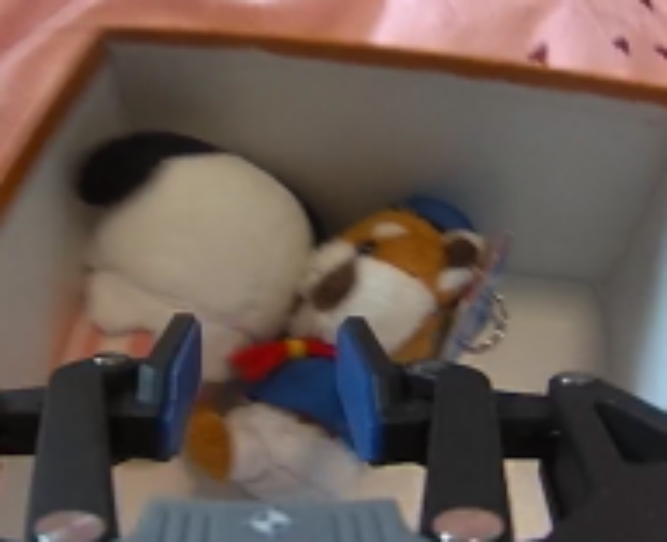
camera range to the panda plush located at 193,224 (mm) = 224
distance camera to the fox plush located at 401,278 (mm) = 230
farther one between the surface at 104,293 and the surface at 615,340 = surface at 615,340
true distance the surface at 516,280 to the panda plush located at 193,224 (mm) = 149
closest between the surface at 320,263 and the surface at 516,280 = surface at 320,263
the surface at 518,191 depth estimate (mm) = 254
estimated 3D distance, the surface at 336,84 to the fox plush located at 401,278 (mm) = 70
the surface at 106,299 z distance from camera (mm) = 224
